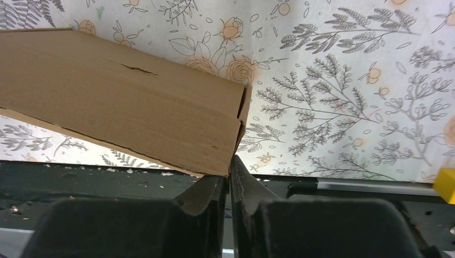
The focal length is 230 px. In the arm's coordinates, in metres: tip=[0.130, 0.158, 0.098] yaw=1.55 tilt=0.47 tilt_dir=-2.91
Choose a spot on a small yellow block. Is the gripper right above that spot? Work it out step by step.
Small yellow block: pixel (444, 182)
Where the gripper would land: (241, 110)
Offset right in the image ≈ 0.207 m
Offset up in the image ≈ -0.067 m
Image right, in the arm's axes = (cos(yaw), sin(yaw)) = (cos(1.55), sin(1.55)) = (0.021, 1.000)
Image up, in the arm's axes = (-sin(yaw), cos(yaw)) = (-1.000, 0.021)
Move = offset right · image right + offset up · image up = 0.207 · (0.021, 1.000) + (-0.067) · (-1.000, 0.021) = (0.071, 0.206) m
New position = tip + move = (0.130, 0.158) + (0.071, 0.206) = (0.201, 0.364) m
Length of the move = √(0.071² + 0.206²) = 0.218 m
Lined up (within 0.02 m)? 0.218 ≥ 0.02, so no
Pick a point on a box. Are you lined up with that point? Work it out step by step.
Box: pixel (87, 88)
Where the gripper would land: (241, 110)
Offset right in the image ≈ -0.082 m
Offset up in the image ≈ 0.046 m
Image right, in the arm's axes = (cos(yaw), sin(yaw)) = (cos(1.55), sin(1.55)) = (0.021, 1.000)
Image up, in the arm's axes = (-sin(yaw), cos(yaw)) = (-1.000, 0.021)
Move = offset right · image right + offset up · image up = -0.082 · (0.021, 1.000) + 0.046 · (-1.000, 0.021) = (-0.048, -0.081) m
New position = tip + move = (0.130, 0.158) + (-0.048, -0.081) = (0.082, 0.077) m
Length of the move = √((-0.048)² + (-0.081)²) = 0.094 m
Lined up (within 0.02 m)? 0.094 ≥ 0.02, so no
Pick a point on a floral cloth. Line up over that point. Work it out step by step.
Floral cloth: pixel (345, 63)
Where the gripper would land: (241, 110)
Offset right in the image ≈ 0.093 m
Offset up in the image ≈ 0.048 m
Image right, in the arm's axes = (cos(yaw), sin(yaw)) = (cos(1.55), sin(1.55)) = (0.021, 1.000)
Image up, in the arm's axes = (-sin(yaw), cos(yaw)) = (-1.000, 0.021)
Move = offset right · image right + offset up · image up = 0.093 · (0.021, 1.000) + 0.048 · (-1.000, 0.021) = (-0.046, 0.094) m
New position = tip + move = (0.130, 0.158) + (-0.046, 0.094) = (0.084, 0.252) m
Length of the move = √((-0.046)² + 0.094²) = 0.105 m
Lined up before the move (within 0.02 m)? 0.105 ≥ 0.02, so no
